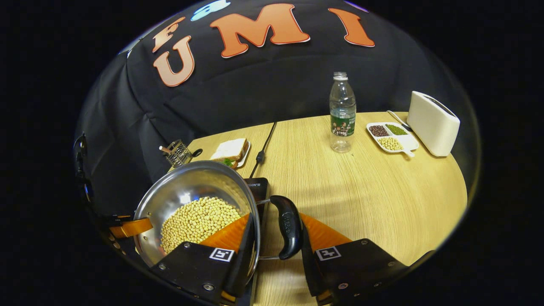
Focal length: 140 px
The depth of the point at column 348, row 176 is 25.9 centimetres.
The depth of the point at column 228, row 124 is 63.7 centimetres.
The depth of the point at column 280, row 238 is 19.0 centimetres.
